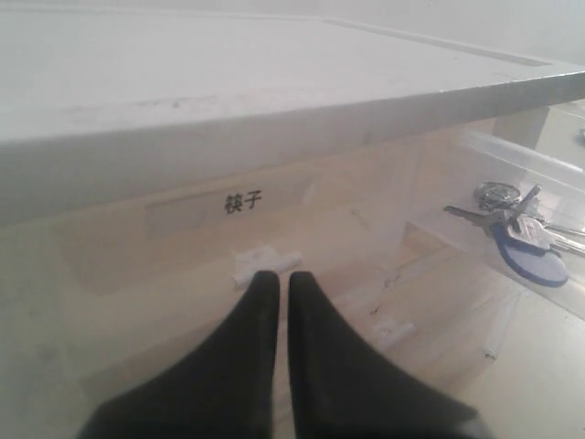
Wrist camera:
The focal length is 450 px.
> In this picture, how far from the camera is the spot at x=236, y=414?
53 mm
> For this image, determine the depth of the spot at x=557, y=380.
355 mm
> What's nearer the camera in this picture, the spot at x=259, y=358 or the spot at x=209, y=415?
The spot at x=209, y=415
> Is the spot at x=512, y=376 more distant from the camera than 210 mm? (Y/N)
Y
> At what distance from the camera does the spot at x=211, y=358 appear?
73 mm
